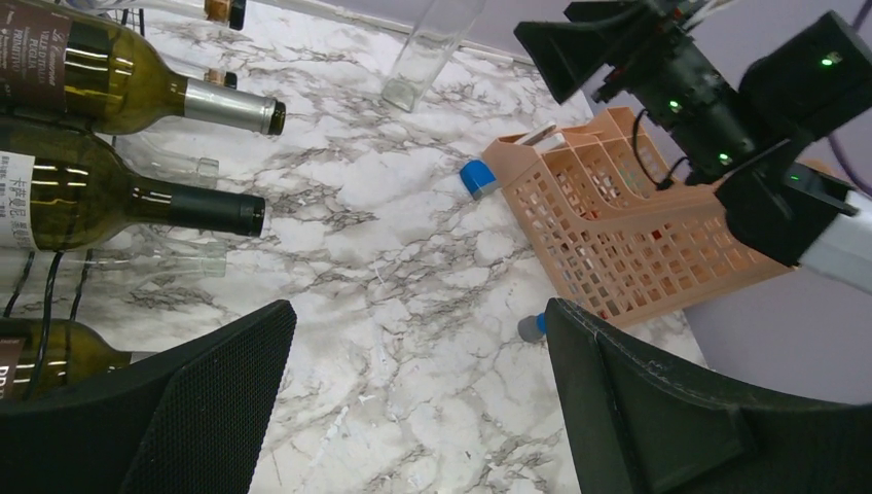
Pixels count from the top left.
**Which way, leftward or rightward in the camera's view, must the labelled bottle located at (80, 357) be slid to knock into the black cap located at (277, 120)?**
rightward

**Reading the picture like a line of English text, which of the wine bottle located at (82, 69) or the black cap located at (277, 120) would you reach first?**
the wine bottle

